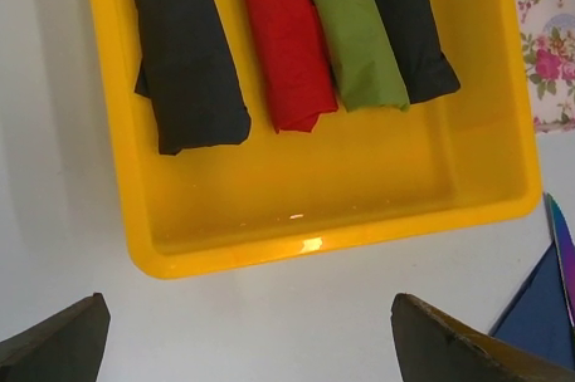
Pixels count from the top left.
1. Which is closest to the gripper fingers — the navy napkin at pixel (532,326) or the yellow tray at pixel (379,175)? Tell me briefly.
The answer is the yellow tray.
